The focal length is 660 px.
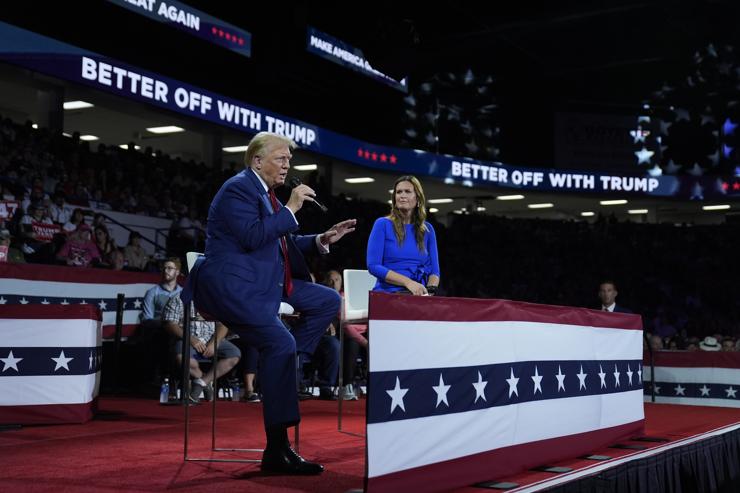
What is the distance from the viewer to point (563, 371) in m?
3.18

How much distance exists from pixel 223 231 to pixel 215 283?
0.22 metres

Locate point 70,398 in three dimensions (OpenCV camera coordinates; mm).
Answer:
(-1857, 942, 4082)

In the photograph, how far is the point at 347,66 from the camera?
16.6 metres

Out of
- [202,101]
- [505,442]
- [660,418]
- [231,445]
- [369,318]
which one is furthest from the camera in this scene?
[202,101]

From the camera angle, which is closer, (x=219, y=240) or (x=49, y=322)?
(x=219, y=240)

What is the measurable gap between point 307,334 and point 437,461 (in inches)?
32.3

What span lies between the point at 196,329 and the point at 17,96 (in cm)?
1040

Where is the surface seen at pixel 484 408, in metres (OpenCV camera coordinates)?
(0.45, 0.64, 2.60)

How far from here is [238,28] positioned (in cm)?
1435

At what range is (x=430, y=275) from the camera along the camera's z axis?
3.85 metres

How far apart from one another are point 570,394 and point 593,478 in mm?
546

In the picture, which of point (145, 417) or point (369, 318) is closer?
point (369, 318)

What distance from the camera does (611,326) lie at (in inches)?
149

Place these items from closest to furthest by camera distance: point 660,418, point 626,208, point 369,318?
point 369,318
point 660,418
point 626,208

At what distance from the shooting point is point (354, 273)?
4340 millimetres

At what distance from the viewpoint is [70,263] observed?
291 inches

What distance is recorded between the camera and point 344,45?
16.6 metres

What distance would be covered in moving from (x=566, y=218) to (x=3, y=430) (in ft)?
76.8

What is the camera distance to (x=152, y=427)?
3.99 m

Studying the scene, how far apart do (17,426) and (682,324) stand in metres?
15.4

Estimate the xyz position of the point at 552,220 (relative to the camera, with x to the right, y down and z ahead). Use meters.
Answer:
(5.88, -0.85, 21.19)

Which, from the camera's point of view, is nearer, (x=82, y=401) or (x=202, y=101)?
(x=82, y=401)
